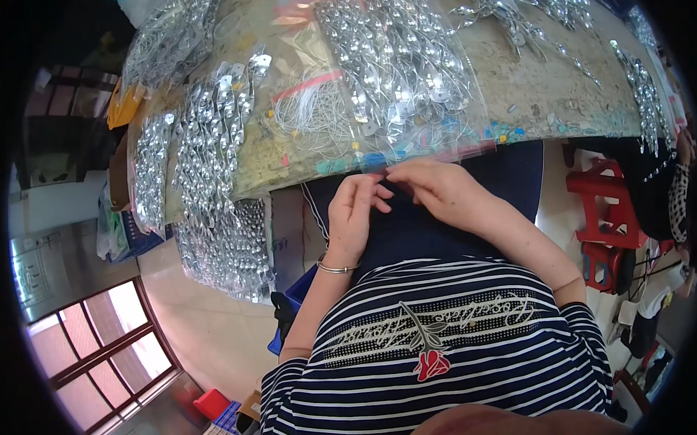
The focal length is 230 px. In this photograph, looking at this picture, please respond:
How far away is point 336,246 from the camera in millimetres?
296

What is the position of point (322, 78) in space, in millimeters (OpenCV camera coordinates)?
(-42, -217, 306)

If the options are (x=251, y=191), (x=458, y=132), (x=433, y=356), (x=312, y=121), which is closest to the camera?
(x=433, y=356)

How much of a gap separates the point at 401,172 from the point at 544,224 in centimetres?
97.8

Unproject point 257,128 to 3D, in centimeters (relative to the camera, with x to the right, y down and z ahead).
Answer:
(-15.8, -15.1, 34.7)

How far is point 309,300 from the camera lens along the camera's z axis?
31.9cm

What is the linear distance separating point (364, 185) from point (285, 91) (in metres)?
0.214

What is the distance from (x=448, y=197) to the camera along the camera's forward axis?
22.2cm

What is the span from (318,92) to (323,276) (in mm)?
277

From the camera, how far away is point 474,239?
273mm

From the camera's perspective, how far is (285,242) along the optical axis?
0.867 m

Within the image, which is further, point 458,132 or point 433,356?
point 458,132

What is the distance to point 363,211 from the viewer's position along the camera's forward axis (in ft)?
0.914

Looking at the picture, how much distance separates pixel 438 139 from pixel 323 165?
17.0cm

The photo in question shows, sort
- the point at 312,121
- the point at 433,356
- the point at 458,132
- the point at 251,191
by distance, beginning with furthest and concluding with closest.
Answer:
the point at 251,191, the point at 312,121, the point at 458,132, the point at 433,356

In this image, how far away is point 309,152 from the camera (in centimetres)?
33.3

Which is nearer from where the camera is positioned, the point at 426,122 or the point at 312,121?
the point at 426,122

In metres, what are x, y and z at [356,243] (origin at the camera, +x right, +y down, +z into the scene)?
(0.010, 0.033, 0.288)

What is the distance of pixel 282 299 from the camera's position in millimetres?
549

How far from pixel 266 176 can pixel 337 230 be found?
0.164m

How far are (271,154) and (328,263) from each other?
7.73 inches

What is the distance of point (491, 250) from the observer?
0.825 feet

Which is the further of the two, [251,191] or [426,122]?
[251,191]
